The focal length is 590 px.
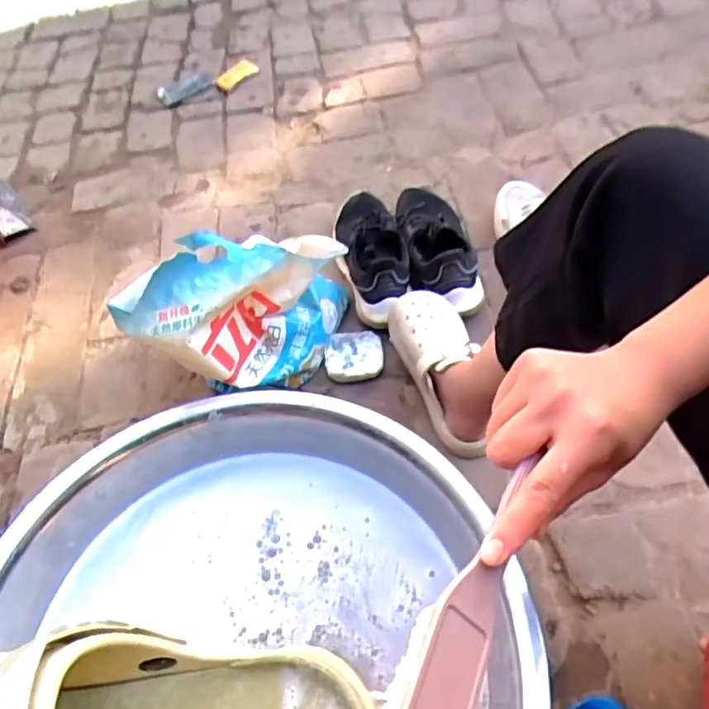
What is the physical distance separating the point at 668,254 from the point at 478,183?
761 millimetres

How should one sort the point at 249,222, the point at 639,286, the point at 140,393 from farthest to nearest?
1. the point at 249,222
2. the point at 140,393
3. the point at 639,286

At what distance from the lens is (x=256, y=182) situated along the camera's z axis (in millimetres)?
1289

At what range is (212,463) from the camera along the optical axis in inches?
31.65

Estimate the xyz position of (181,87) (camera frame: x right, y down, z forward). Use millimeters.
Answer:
(-443, -684, 1520)

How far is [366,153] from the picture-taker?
132.1 cm

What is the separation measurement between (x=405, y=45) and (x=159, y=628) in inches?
58.75

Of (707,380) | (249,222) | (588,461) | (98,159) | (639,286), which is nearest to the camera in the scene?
(588,461)

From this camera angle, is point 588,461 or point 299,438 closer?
point 588,461

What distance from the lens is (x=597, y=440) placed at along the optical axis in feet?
1.010

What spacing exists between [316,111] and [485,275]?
681mm

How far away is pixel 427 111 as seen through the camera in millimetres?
1366

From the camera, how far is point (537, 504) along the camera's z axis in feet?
1.007

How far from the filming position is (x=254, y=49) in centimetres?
166.5

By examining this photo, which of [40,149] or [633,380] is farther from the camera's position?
[40,149]

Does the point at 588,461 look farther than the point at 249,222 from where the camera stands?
No

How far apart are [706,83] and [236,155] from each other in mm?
1015

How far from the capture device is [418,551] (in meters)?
0.717

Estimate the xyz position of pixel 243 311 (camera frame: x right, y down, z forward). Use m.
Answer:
(-0.163, -0.064, 0.874)

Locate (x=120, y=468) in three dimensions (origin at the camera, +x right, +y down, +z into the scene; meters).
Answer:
(-0.296, 0.143, 0.750)

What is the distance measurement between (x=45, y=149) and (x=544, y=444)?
4.890ft

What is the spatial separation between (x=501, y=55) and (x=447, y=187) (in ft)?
1.305

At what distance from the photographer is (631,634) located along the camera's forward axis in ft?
2.292
